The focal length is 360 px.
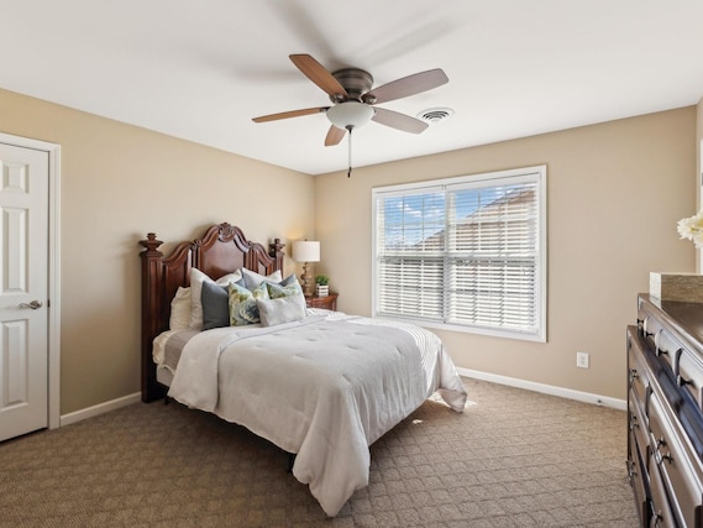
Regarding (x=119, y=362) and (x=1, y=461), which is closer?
(x=1, y=461)

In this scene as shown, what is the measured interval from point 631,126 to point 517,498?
303cm

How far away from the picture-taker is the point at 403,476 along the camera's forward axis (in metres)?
2.18

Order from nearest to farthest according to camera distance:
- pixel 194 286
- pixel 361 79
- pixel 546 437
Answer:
pixel 361 79 → pixel 546 437 → pixel 194 286

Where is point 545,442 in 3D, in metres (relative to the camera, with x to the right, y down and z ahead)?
(1.40, 1.29, 2.59)

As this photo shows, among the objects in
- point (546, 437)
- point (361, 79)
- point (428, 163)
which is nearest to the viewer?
point (361, 79)

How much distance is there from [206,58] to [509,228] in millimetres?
3035

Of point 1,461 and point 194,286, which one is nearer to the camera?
point 1,461

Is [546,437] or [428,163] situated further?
[428,163]

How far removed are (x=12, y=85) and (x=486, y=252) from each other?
4166 mm

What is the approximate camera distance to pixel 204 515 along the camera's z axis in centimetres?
184

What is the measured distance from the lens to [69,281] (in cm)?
280

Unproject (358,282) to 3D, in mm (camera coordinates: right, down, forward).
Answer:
(98, 247, 4716)

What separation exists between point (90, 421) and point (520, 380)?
3.88m

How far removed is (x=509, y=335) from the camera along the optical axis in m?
3.63

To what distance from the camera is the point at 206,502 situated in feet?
6.32

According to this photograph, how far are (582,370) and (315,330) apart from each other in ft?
8.10

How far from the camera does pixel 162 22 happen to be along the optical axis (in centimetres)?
179

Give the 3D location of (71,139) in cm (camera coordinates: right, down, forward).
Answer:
(-222, -99, 278)

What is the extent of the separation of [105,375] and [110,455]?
880mm

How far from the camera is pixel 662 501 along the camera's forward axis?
1205 millimetres

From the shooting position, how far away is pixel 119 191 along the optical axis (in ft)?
10.1

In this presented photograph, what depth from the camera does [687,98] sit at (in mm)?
2668
